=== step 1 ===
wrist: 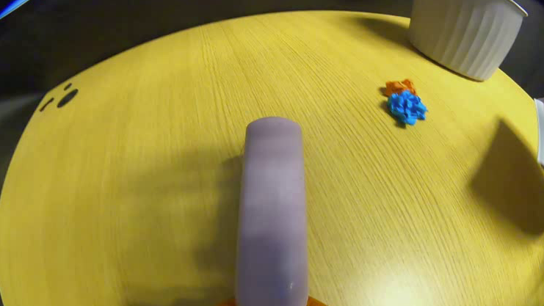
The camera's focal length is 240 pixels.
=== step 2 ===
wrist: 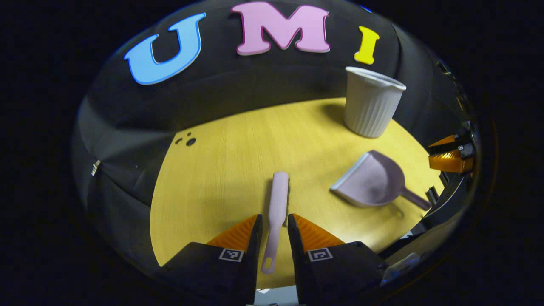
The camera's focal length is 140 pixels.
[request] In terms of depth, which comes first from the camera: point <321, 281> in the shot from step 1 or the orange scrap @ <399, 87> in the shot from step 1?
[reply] point <321, 281> in the shot from step 1
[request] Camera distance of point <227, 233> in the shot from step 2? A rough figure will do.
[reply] 4 inches
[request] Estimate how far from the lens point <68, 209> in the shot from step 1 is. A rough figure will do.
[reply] 7 inches
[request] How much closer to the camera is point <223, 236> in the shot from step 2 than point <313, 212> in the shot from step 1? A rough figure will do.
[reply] 3 inches
